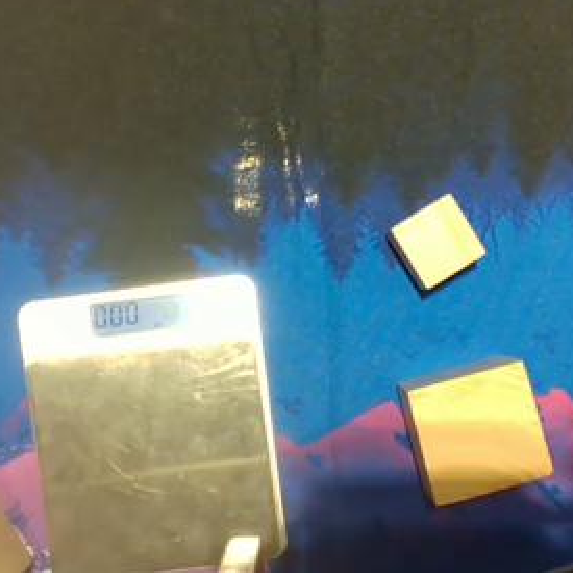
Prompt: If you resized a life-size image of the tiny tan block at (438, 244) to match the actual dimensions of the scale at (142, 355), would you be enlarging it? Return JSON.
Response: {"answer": "yes"}

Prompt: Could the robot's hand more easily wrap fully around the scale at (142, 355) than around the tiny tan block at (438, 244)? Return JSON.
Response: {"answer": "no"}

